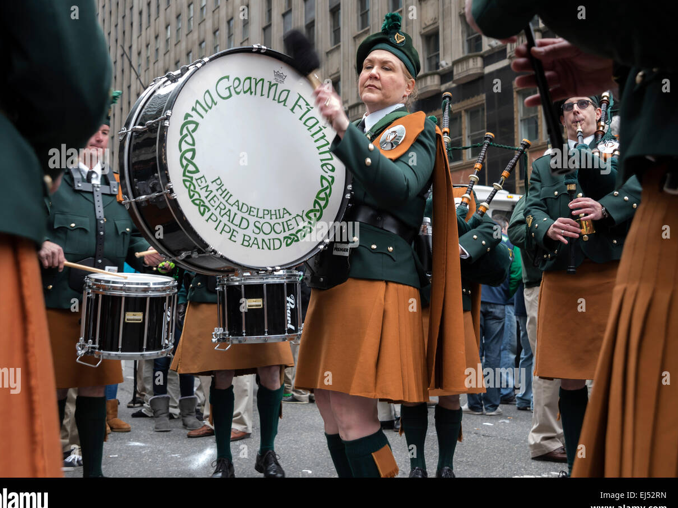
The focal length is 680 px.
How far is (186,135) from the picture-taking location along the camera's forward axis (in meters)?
2.66

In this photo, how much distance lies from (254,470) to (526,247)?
2.33 meters

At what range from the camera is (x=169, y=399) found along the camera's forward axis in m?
7.01

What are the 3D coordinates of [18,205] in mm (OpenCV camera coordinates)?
(-541, -82, 1136)

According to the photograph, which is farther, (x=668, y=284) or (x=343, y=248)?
(x=343, y=248)

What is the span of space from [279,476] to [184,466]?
0.84 m

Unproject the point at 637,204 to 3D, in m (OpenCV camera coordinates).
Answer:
(1.54, -0.26, 3.54)

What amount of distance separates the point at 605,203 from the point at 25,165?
3.08m

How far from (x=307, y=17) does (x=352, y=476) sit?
93.8ft

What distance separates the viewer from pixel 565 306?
372 centimetres

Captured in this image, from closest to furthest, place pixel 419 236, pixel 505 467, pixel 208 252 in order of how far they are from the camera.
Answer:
pixel 208 252 → pixel 419 236 → pixel 505 467

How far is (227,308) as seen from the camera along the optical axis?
3.49m

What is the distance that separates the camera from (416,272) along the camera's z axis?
299 centimetres

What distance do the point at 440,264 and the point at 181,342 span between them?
2211mm

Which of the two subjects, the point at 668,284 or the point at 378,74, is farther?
the point at 378,74

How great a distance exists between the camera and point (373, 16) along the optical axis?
25179mm

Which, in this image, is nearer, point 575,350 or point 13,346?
point 13,346

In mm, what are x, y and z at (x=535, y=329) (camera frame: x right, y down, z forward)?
(1727, 667, 5975)

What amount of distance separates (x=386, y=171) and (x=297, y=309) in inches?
47.1

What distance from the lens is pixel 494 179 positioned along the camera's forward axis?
23.0 m

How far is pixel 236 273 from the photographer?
3016 mm

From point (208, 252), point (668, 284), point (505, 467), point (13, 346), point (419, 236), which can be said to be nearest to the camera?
point (13, 346)

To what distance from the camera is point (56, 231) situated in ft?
12.8
